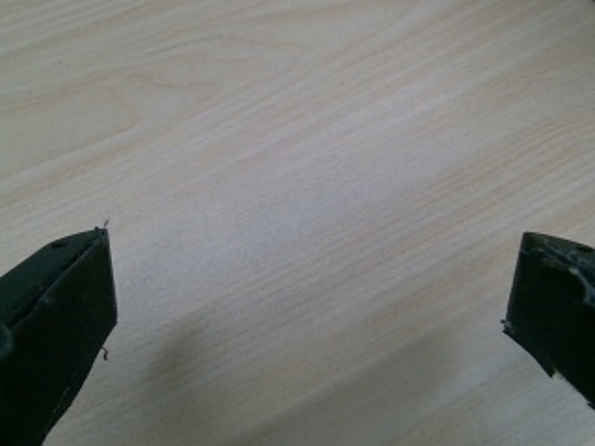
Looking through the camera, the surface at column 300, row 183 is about 13 cm away.
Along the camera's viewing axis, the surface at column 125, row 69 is 15 cm out.
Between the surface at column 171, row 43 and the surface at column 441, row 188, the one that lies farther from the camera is the surface at column 171, row 43.
